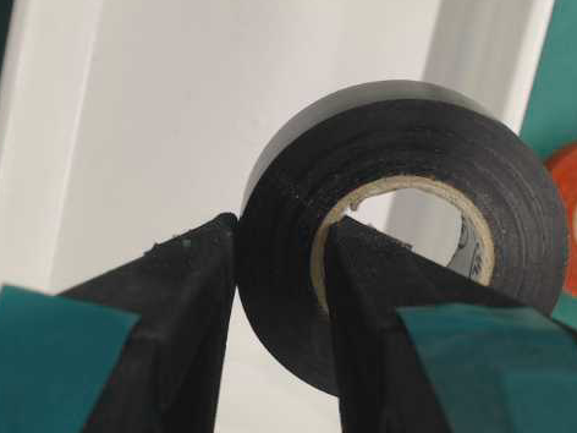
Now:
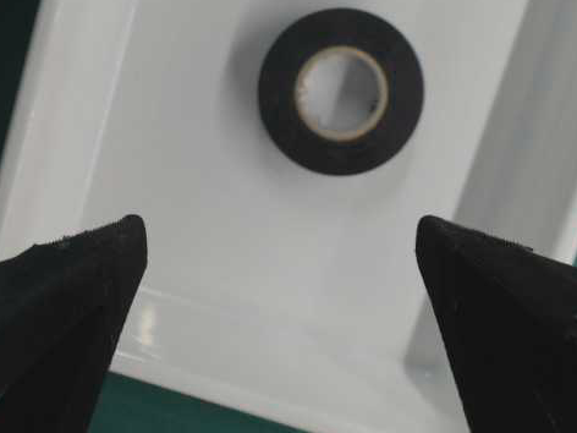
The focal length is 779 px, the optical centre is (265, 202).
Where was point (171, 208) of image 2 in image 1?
hidden
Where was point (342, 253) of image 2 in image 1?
hidden
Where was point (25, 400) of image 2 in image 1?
on the gripper
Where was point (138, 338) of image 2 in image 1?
hidden
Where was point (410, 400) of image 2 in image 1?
hidden
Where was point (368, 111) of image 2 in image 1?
hidden
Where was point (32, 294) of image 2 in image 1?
on the gripper
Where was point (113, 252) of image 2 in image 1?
on the gripper
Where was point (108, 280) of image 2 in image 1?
on the gripper
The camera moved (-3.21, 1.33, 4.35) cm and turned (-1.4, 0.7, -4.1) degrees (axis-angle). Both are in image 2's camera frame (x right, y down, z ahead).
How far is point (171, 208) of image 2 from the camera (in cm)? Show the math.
Same point in image 1: hidden, so can't triangulate
Estimated depth ≈ 33.6 cm
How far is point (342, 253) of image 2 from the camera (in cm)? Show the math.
Same point in image 1: hidden, so can't triangulate
Estimated depth ≈ 33.8 cm
